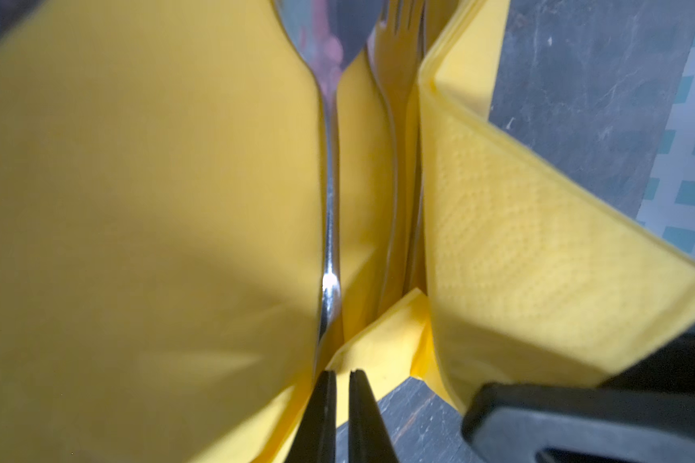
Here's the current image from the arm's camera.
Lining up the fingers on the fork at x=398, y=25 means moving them 0.020m to the right and 0.105m up.
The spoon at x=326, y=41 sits 0.102m from the gripper's fingertips.
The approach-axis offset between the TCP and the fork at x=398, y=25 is 0.043m.
